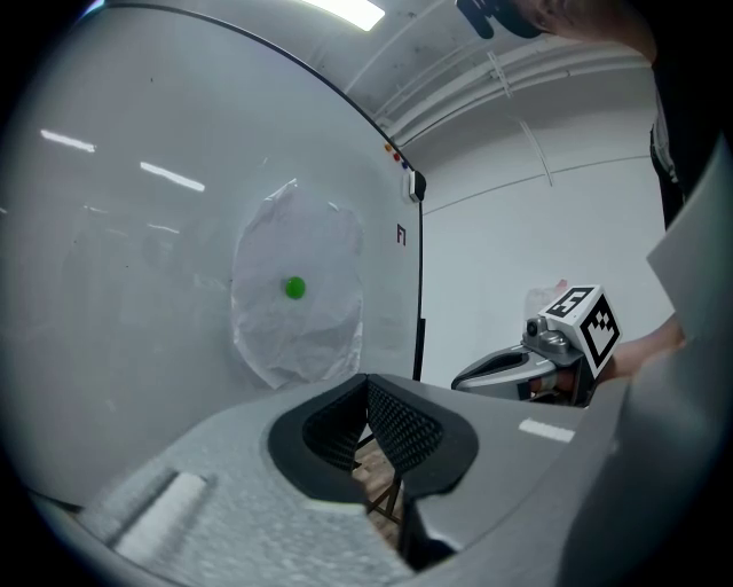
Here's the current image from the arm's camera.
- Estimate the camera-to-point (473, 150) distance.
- 4.2 feet
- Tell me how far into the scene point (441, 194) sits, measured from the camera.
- 5.0 feet
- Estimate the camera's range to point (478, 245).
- 4.0 feet
